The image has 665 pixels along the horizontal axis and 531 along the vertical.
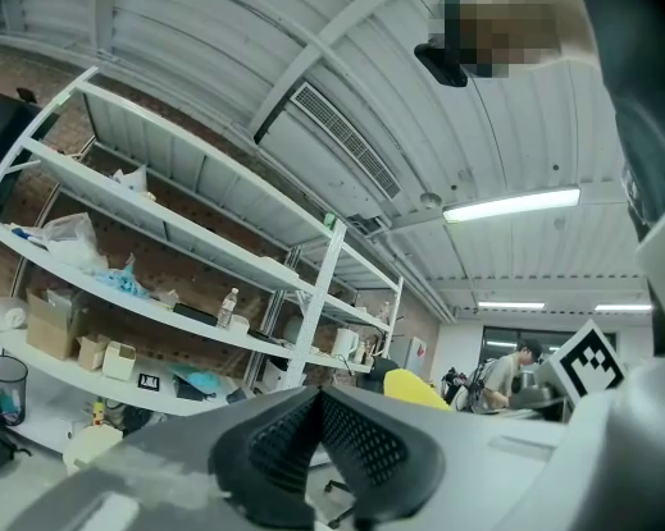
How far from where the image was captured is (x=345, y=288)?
222.8 cm

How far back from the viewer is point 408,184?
1.977 metres

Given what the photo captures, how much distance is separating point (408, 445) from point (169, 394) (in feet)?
3.732

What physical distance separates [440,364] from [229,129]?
5863 millimetres

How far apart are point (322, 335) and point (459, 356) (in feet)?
13.647

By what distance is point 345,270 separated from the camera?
183.6 centimetres

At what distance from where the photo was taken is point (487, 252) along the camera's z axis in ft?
8.065

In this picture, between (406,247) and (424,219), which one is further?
(406,247)

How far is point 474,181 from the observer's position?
1629 millimetres

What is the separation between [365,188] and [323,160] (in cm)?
47.7

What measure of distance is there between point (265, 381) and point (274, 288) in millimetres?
795

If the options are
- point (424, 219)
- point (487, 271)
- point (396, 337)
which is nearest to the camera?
point (424, 219)

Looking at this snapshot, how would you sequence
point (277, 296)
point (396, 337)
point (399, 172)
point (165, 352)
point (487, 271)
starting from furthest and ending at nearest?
point (487, 271) → point (396, 337) → point (399, 172) → point (277, 296) → point (165, 352)

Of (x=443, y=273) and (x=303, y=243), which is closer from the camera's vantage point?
(x=303, y=243)

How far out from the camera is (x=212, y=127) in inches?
53.59

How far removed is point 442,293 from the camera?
4.075 metres

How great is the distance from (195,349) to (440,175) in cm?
263.2

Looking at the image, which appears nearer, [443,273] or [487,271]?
[487,271]

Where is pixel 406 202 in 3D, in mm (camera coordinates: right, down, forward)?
(872, -744, 2206)

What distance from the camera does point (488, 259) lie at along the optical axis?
8.417 feet

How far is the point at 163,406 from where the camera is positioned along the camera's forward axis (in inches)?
21.03

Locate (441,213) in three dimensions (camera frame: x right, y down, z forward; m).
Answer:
(1.203, -0.595, 2.017)

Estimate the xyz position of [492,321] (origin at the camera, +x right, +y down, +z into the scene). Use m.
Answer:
(4.031, 1.289, 4.025)
